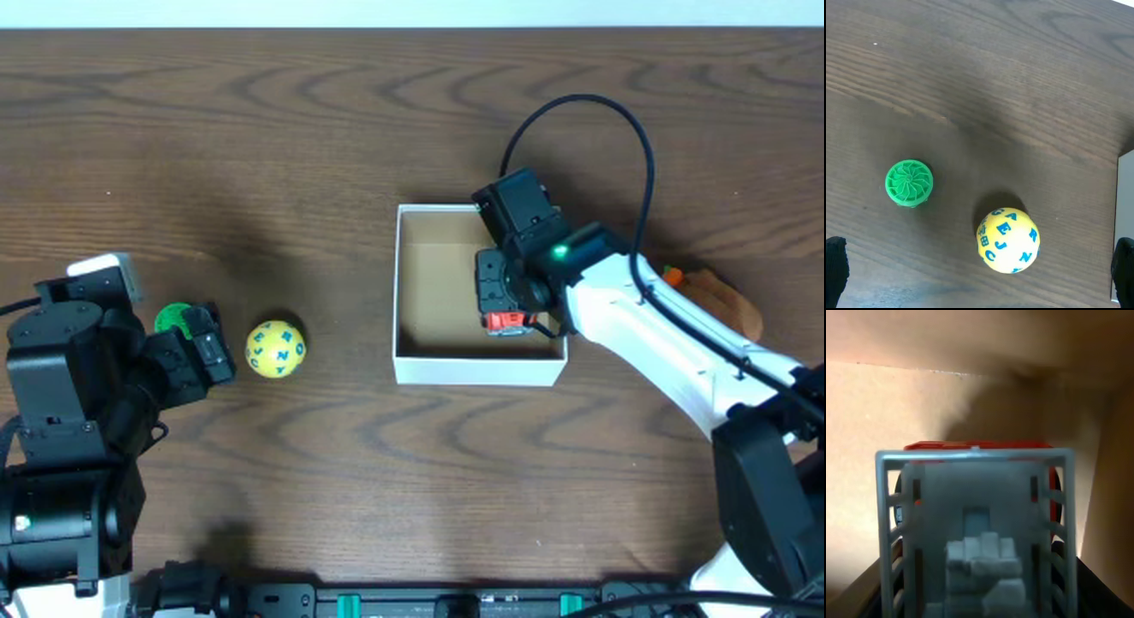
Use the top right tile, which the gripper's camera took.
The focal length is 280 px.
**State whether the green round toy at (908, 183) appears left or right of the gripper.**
Left

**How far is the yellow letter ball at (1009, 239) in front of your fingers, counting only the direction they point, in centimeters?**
Approximately 13.0 cm

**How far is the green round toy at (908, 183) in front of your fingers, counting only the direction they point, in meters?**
Approximately 0.188 m

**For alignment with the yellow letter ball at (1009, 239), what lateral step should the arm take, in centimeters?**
Right by 3.2 cm

